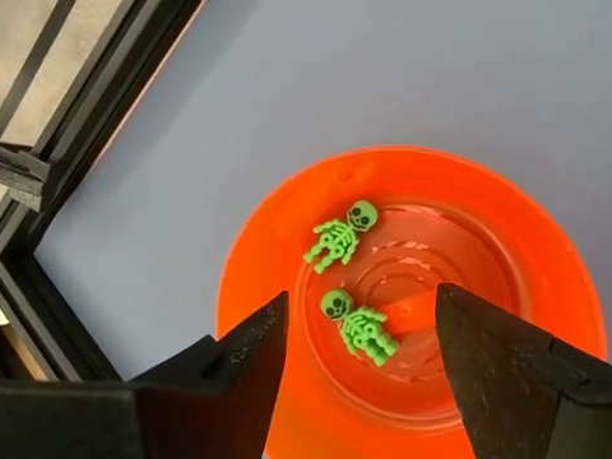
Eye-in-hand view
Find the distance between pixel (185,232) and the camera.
20.9 centimetres.

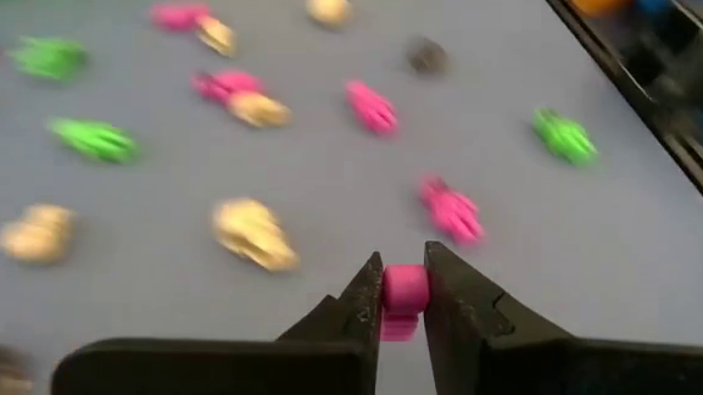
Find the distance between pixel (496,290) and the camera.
7.6 centimetres.

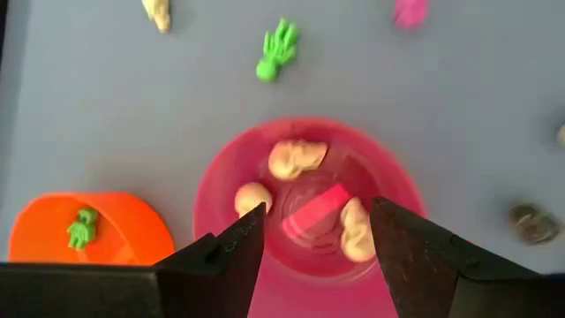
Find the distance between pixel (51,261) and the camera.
22.2 centimetres.

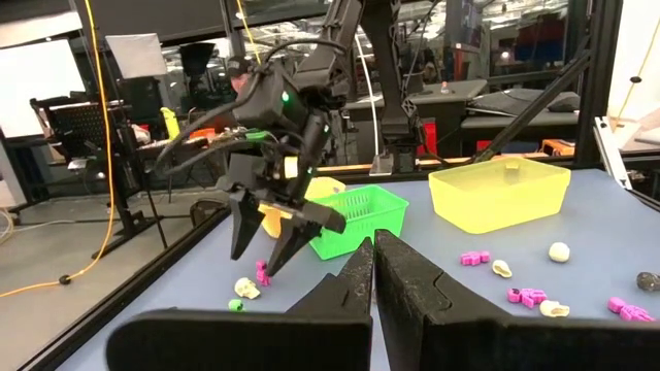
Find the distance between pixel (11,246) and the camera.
292.6 centimetres.

